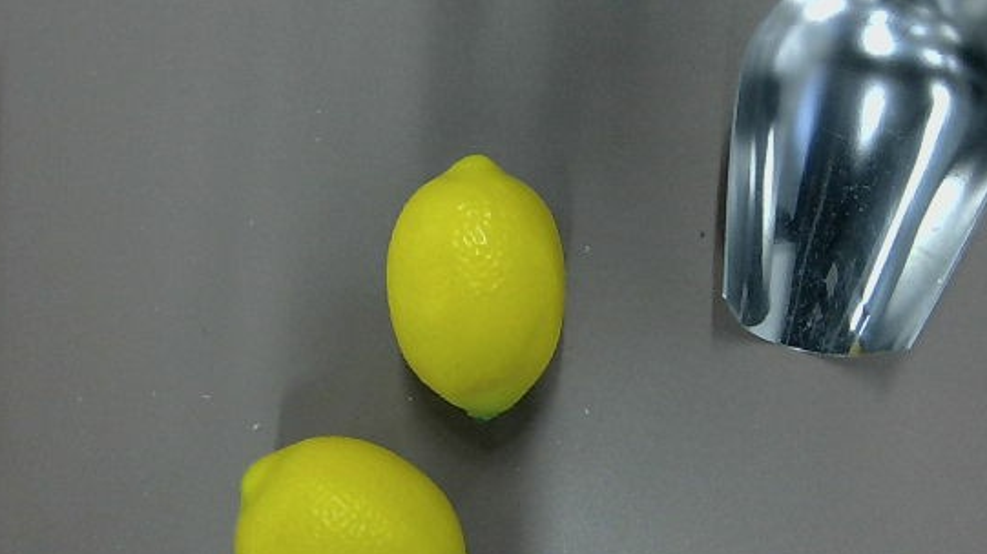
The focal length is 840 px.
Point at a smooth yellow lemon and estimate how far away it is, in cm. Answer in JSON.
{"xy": [475, 252], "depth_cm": 28.0}
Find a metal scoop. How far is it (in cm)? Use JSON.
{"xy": [883, 93], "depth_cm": 30.6}
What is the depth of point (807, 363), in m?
0.327
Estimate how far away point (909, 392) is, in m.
0.322
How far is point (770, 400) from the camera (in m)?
0.327
